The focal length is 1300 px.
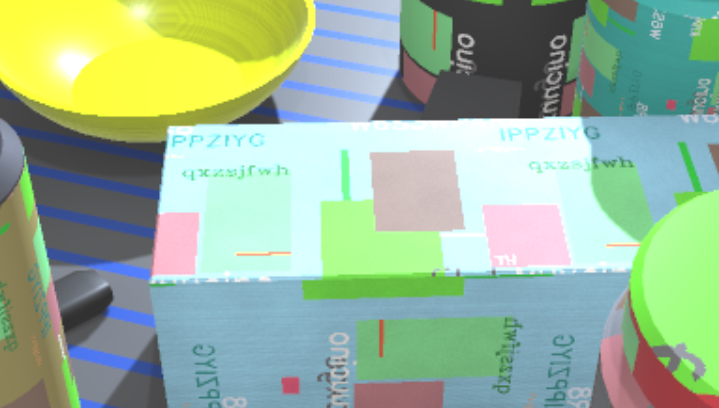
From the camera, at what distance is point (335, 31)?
586 mm

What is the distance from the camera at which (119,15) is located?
0.574 metres

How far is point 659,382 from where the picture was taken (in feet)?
0.742

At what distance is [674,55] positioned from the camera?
41.1 cm

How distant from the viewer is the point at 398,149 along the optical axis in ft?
1.322
